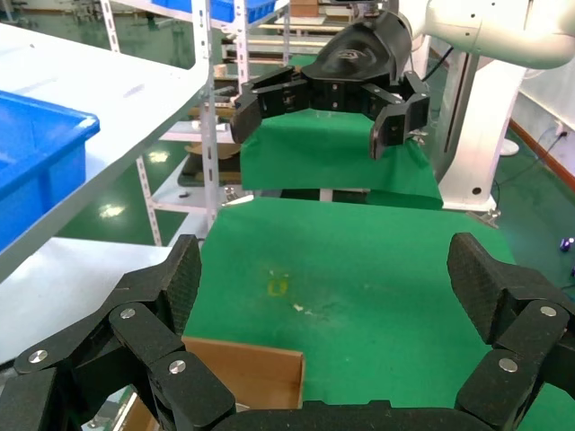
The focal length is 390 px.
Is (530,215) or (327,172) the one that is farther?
(530,215)

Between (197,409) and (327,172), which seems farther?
(327,172)

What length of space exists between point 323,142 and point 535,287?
130.0cm

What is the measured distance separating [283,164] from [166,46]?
3539mm

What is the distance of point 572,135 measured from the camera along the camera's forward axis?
2.772 meters

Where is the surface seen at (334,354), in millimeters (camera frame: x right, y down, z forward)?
(68, 201, 560)

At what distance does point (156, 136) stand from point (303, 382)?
371 millimetres

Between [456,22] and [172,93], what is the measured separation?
0.436 metres

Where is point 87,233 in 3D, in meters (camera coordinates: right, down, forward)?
(-1.069, 0.094, 2.109)

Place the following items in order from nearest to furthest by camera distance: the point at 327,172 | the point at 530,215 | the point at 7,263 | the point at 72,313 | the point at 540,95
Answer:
1. the point at 7,263
2. the point at 72,313
3. the point at 327,172
4. the point at 530,215
5. the point at 540,95

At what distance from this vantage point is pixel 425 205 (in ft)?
4.562

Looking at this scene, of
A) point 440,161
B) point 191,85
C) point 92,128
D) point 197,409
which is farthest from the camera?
point 440,161

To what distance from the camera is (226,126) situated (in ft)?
5.320

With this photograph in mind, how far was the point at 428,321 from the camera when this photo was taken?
0.612 meters

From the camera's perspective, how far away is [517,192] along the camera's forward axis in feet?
8.851

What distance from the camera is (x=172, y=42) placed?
4466 millimetres

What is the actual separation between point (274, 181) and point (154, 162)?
5.170 feet

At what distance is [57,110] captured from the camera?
388 mm

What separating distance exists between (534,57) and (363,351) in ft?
1.616

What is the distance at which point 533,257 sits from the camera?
2.067 meters

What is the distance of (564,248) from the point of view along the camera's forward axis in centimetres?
211.3

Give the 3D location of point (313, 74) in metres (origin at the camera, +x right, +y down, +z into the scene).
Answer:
(0.022, -0.122, 0.339)

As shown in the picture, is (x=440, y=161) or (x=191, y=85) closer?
(x=191, y=85)
